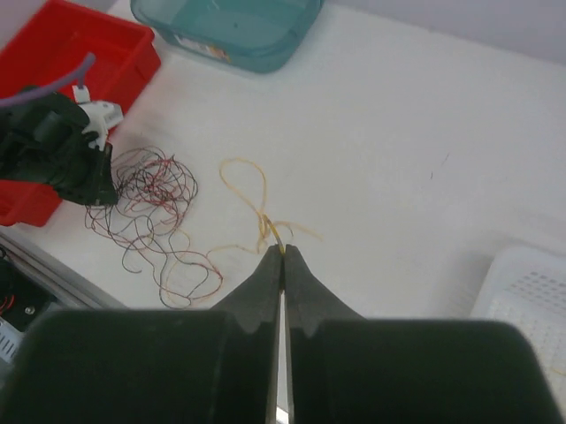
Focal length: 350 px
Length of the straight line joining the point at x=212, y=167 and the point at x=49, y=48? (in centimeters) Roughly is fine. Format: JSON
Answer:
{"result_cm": 50}
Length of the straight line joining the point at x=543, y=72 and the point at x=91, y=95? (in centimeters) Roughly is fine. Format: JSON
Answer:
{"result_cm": 86}
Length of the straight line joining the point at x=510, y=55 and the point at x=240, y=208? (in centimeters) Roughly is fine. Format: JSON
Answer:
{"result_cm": 56}
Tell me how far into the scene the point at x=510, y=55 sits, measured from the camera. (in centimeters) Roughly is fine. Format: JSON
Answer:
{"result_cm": 61}
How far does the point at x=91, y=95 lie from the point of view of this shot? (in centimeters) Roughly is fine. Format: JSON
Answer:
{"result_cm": 71}
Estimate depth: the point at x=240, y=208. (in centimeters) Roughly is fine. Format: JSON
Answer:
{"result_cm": 58}
